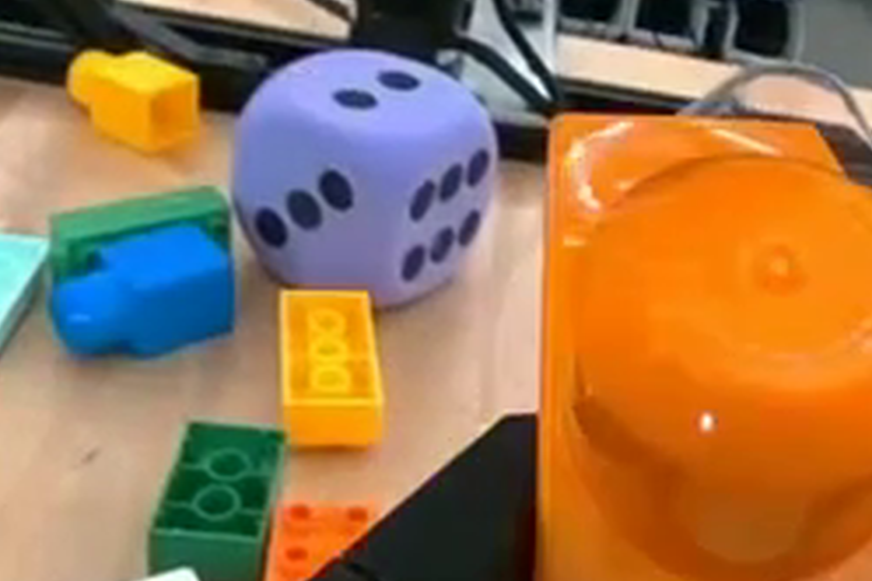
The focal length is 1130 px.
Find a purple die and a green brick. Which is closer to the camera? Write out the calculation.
Purple die: at (362, 134), depth ≈ 41.8 cm
Green brick: at (215, 512), depth ≈ 33.4 cm
Depths: 33.4 < 41.8
Answer: green brick
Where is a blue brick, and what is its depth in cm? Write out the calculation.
Location: (145, 306)
Edges: (57, 325), (230, 268)
Size in the image = sqrt((230 - 57)^2 + (325 - 268)^2) = 182 px
True size ≈ 6.1 cm
Distance = focal length * true size / size in the image = 1130 * 6.1 / 182 = 37.9 cm
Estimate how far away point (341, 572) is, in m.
0.071
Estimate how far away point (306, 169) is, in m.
0.425
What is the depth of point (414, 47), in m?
0.570
